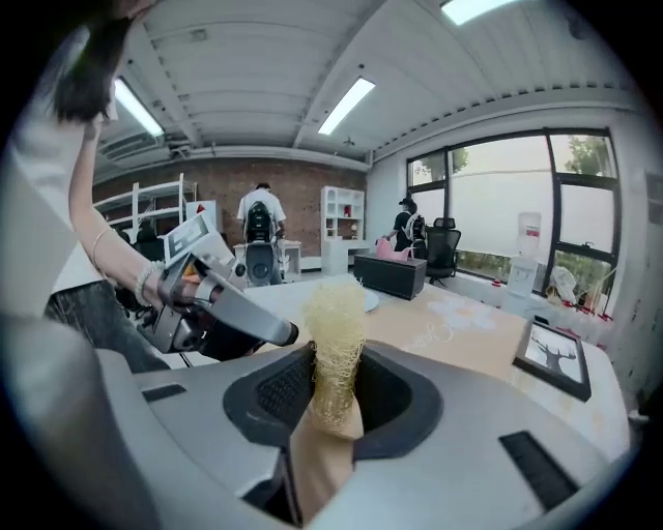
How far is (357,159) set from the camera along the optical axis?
3522 mm

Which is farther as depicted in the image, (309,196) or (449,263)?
(309,196)

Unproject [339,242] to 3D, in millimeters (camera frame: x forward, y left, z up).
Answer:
(3360, -110, 496)

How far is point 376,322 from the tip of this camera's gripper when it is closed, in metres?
0.228

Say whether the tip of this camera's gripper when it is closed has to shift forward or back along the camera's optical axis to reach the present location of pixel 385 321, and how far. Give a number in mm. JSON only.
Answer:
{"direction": "forward", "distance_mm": 200}

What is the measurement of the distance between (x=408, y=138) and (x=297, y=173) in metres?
2.377

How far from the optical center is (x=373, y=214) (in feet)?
12.201

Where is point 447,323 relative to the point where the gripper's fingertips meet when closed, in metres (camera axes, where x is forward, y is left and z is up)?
(0.174, -0.248, -0.071)

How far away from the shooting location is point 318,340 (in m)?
0.088

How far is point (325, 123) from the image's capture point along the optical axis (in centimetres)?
176.8

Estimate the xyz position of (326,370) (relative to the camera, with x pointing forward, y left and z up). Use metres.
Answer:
(0.084, 0.004, -0.063)

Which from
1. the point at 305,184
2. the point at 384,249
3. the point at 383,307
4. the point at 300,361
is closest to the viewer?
the point at 300,361

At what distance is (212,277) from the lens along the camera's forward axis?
4.84 inches

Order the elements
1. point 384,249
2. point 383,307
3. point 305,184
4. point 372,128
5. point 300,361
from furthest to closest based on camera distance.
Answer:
1. point 305,184
2. point 372,128
3. point 384,249
4. point 383,307
5. point 300,361

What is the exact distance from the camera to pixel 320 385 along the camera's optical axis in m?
0.087

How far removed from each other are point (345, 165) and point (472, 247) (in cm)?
305.8

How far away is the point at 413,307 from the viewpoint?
0.357 metres

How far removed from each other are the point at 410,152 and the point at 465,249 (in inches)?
84.18

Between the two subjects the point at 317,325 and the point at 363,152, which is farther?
the point at 363,152

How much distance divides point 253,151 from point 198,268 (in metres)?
3.494

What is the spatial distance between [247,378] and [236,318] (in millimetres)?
72

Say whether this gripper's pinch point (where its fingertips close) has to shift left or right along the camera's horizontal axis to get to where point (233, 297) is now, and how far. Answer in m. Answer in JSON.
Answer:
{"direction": "left", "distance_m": 0.078}

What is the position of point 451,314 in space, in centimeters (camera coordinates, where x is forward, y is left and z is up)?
(31.5, -28.0, -11.7)

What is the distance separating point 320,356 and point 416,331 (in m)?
0.256

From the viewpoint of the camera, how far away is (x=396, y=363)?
68 millimetres

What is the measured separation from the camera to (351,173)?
11.787 feet

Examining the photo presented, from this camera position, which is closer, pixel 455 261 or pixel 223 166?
pixel 455 261
